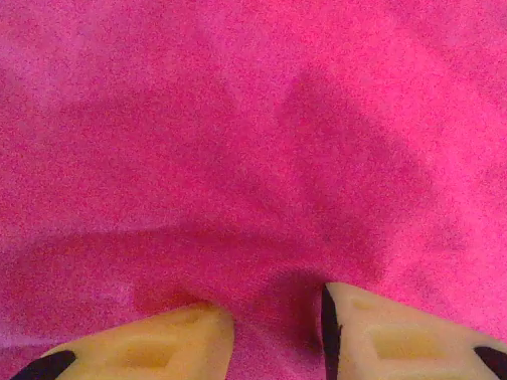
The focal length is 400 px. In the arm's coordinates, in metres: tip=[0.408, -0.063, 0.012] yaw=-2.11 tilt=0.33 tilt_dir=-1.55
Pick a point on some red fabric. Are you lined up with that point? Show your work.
Red fabric: at (237, 113)
Going straight down, the gripper lands at: (272, 305)
Error right in the picture ~ -0.007 m
Error up in the picture ~ 0.047 m
Picture right, in the arm's axes = (cos(yaw), sin(yaw)) = (cos(-2.11), sin(-2.11)) = (-0.513, -0.858)
Picture up, in the arm's axes = (-sin(yaw), cos(yaw)) = (0.858, -0.513)
Move = error right * picture right + error up * picture up = -0.007 * (-0.513, -0.858) + 0.047 * (0.858, -0.513) = (0.044, -0.018) m
New position = tip + move = (0.408, -0.063) + (0.044, -0.018) = (0.452, -0.081) m
Distance to move = sqrt(0.044**2 + (-0.018)**2) = 0.048 m
Lined up (within 0.02 m)? 0.048 >= 0.02, so no
